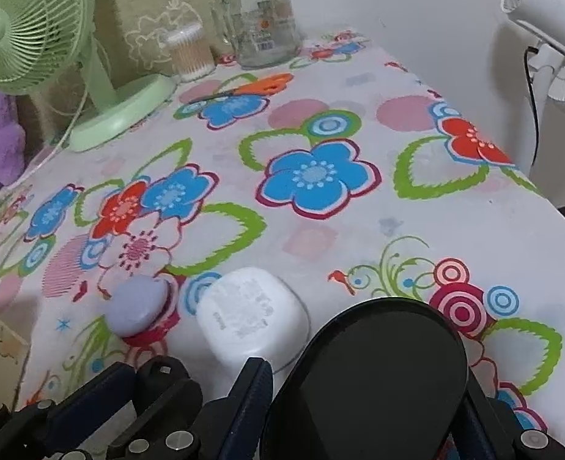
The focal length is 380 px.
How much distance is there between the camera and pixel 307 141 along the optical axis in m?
0.283

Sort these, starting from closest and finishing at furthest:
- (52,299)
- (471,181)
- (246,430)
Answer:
(246,430)
(471,181)
(52,299)

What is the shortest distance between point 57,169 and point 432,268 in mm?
478

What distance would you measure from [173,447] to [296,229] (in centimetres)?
15.5

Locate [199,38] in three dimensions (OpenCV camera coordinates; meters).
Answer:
(-0.126, -0.265, 0.471)

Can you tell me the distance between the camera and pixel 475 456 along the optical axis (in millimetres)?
69

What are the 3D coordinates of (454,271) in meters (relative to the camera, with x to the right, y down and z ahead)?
(0.081, 0.019, 0.164)

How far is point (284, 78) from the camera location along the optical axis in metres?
0.395

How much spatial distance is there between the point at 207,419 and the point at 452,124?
257 mm

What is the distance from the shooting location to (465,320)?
0.476 ft

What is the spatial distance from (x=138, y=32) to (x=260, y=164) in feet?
1.367

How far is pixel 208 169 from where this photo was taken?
0.294 meters

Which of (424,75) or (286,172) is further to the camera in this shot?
(424,75)

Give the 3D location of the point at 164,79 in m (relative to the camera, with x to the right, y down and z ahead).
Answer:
(-0.174, -0.213, 0.492)

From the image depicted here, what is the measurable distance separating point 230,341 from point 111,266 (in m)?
0.140

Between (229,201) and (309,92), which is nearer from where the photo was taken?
(229,201)

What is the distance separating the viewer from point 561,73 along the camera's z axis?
1.468ft

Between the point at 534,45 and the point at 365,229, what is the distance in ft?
2.257

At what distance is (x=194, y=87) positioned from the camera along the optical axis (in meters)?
0.468

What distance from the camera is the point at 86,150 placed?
1.456 feet

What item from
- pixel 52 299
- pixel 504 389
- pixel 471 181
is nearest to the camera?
pixel 504 389

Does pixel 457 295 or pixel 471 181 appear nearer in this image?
pixel 457 295

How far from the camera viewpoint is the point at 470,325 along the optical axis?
0.142 m
